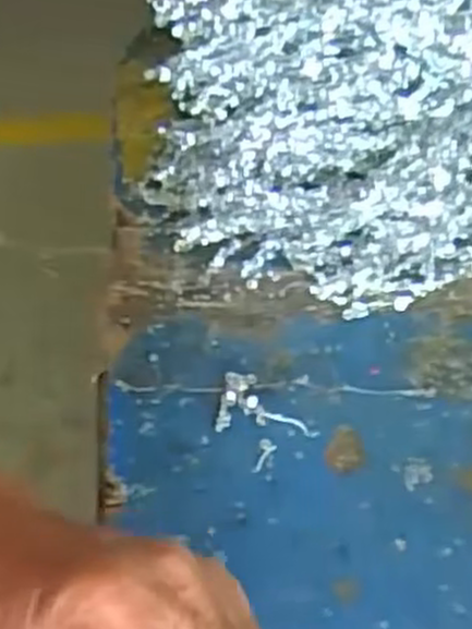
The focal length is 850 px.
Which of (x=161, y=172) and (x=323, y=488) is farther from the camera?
(x=161, y=172)

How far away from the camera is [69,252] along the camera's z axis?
4.715 ft

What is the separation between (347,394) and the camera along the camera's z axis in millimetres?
399

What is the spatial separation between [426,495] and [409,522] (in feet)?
0.054

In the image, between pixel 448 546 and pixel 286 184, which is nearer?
pixel 448 546

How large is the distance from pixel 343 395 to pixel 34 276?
1.129 meters

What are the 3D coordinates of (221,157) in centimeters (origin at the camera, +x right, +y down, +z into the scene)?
(-0.7, -8.3, 44.9)

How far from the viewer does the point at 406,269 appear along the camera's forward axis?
444mm

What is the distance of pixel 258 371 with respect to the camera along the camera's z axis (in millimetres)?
402

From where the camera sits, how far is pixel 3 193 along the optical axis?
150.3cm

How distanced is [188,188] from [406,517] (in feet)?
0.688

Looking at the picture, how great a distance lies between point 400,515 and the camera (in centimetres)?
35.6

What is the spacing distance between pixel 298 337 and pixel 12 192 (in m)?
1.177

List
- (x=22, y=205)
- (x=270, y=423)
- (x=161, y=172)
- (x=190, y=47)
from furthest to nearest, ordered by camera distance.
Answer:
1. (x=22, y=205)
2. (x=161, y=172)
3. (x=190, y=47)
4. (x=270, y=423)

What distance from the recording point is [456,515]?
35.6 centimetres

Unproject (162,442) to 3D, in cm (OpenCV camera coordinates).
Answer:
(-3.2, 5.6, 37.5)

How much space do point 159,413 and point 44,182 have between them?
1157 millimetres

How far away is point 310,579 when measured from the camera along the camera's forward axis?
337 mm

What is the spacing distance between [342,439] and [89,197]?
110.4 centimetres

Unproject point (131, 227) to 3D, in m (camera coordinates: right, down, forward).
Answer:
(-0.057, -0.047, 0.466)

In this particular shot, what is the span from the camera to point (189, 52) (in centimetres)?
43.0

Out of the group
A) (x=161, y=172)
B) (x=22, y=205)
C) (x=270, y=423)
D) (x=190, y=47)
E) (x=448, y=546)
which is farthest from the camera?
(x=22, y=205)

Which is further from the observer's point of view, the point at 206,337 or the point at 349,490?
the point at 206,337
